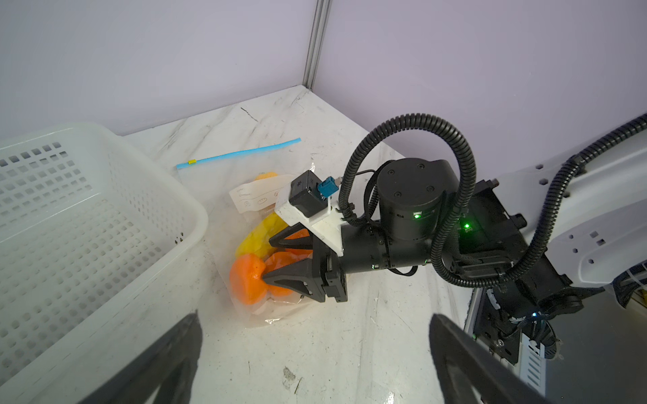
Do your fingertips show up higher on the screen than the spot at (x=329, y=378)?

yes

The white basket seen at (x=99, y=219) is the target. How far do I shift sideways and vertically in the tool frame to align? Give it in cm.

left: 33.0, down: 9.4

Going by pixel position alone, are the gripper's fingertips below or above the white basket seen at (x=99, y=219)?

below

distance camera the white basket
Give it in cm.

34.8

